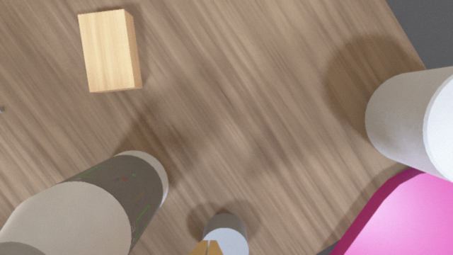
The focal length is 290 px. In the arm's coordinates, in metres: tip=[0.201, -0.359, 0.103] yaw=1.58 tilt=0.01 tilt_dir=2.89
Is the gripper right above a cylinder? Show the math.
Cylinder: at (227, 234)
Where the gripper would land: (215, 207)
Error right in the image ≈ 0.009 m
Error up in the image ≈ -0.008 m
Image right, in the arm's axes = (cos(yaw), sin(yaw)) = (cos(1.58), sin(1.58)) = (-0.009, 1.000)
Image up, in the arm's axes = (-sin(yaw), cos(yaw)) = (-1.000, -0.009)
Move = error right × image right + error up × image up = 0.009 × (-0.009, 1.000) + (-0.008) × (-1.000, -0.009) = (0.008, 0.009) m
Target = tip + move = (0.201, -0.359) + (0.008, 0.009) = (0.209, -0.350) m
Length of the move = √(0.008² + 0.009²) = 0.012 m
Lined up (within 0.02 m)? 0.012 < 0.02, so yes
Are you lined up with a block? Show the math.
Block: at (110, 51)
Where the gripper would land: (215, 207)
Error right in the image ≈ -0.062 m
Error up in the image ≈ 0.099 m
Image right, in the arm's axes = (cos(yaw), sin(yaw)) = (cos(1.58), sin(1.58)) = (-0.009, 1.000)
Image up, in the arm's axes = (-sin(yaw), cos(yaw)) = (-1.000, -0.009)
Move = error right × image right + error up × image up = -0.062 × (-0.009, 1.000) + 0.099 × (-1.000, -0.009) = (-0.098, -0.063) m
Target = tip + move = (0.201, -0.359) + (-0.098, -0.063) = (0.103, -0.422) m
Length of the move = √((-0.098)² + (-0.063)²) = 0.117 m
Lined up (within 0.02 m)? 0.117 ≥ 0.02, so no
